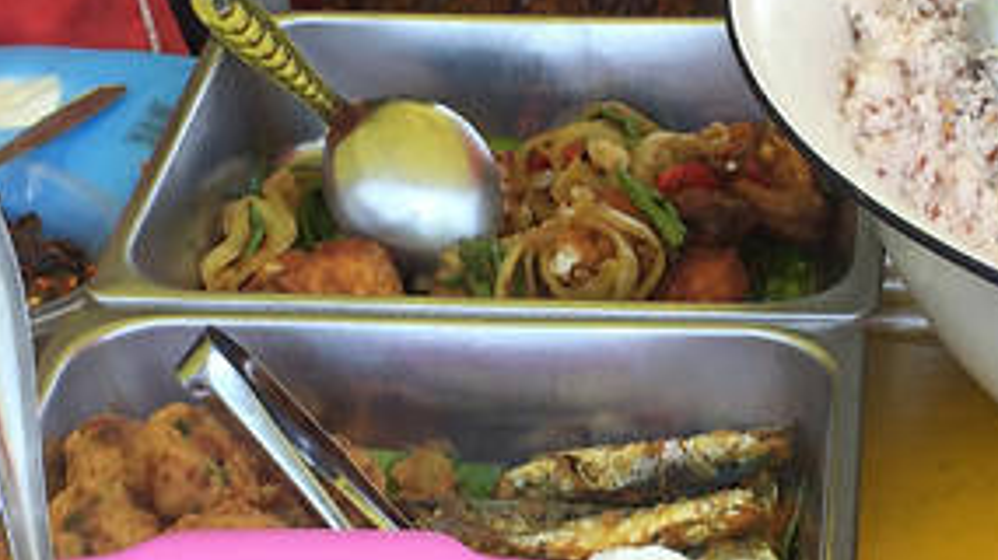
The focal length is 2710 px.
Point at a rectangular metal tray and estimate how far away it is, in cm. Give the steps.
Position in the image: (499, 393)
Edges: (50, 365), (856, 421)
Size in pixels = sqrt((856 - 50)**2 + (421 - 365)**2) = 808 px
Real size ~ 32.2 cm
Distance = focal length * real size / size in pixels = 2710 * 32.2 / 808 = 108.0 cm
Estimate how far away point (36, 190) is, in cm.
119.2
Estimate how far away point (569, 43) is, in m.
1.309
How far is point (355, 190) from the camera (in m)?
1.180
